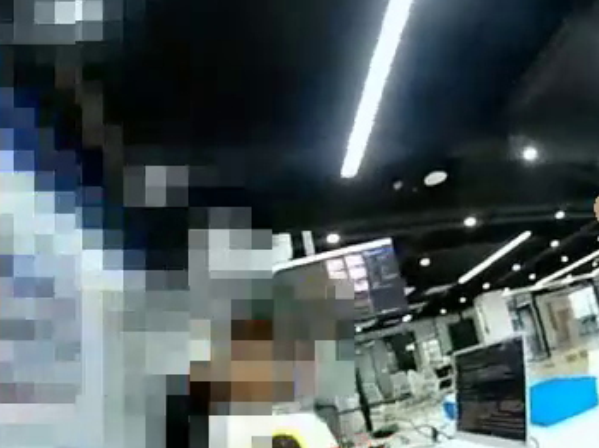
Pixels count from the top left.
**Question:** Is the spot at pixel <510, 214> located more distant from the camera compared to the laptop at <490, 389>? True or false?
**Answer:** true

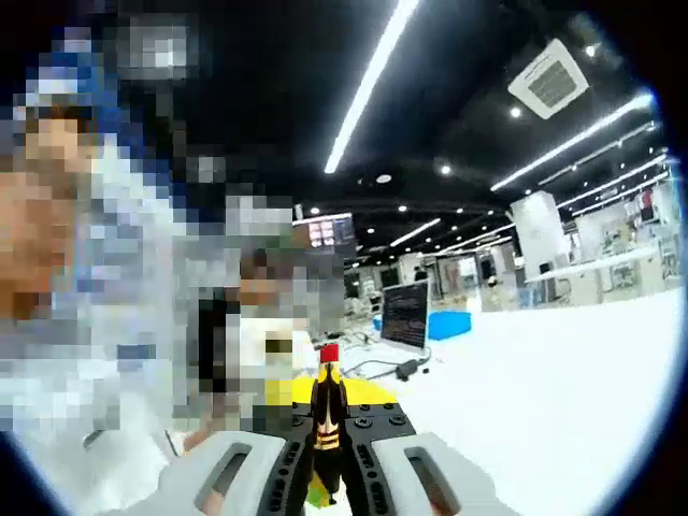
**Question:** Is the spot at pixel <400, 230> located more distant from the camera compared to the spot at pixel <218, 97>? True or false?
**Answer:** true

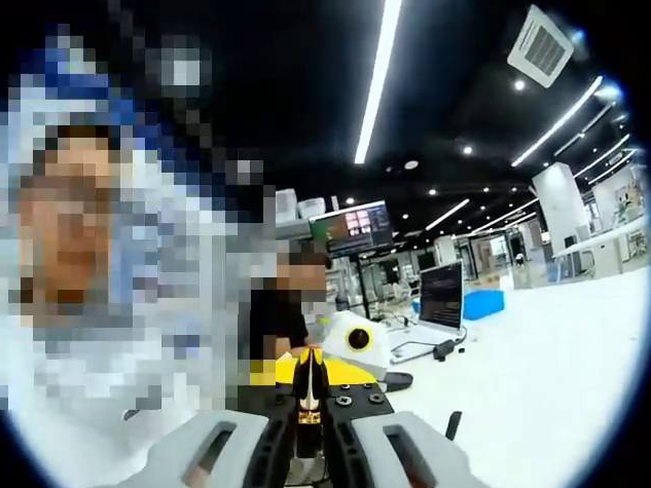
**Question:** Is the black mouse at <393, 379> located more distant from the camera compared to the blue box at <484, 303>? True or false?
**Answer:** false

